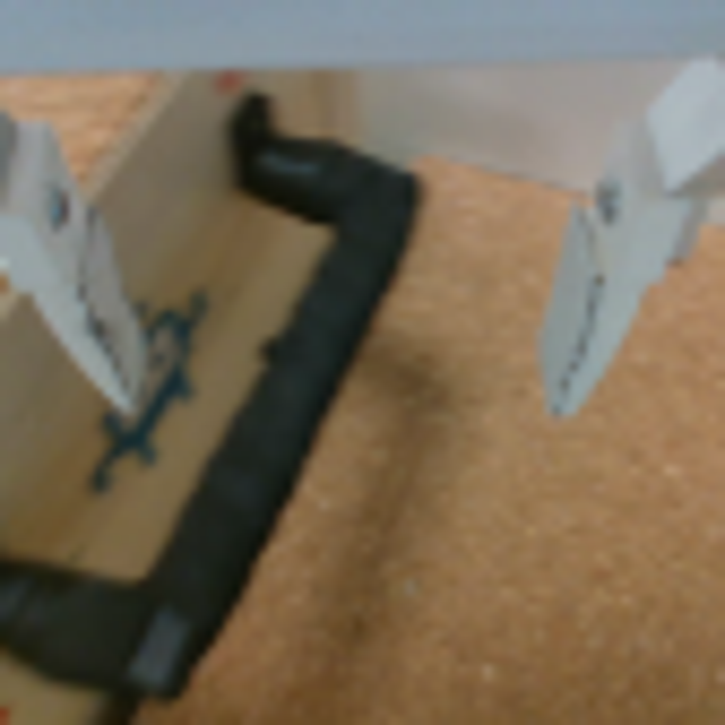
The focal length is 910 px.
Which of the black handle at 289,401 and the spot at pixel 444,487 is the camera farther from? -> The farther one is the spot at pixel 444,487.
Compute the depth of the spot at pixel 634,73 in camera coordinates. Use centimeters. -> 45.1 cm or so.
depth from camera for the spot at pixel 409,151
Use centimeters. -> Maybe 54.1 cm.
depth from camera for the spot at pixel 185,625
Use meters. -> Approximately 0.305 m.
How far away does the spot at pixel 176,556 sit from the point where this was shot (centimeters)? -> The depth is 31.0 cm.
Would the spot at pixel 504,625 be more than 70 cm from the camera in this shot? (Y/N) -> N.
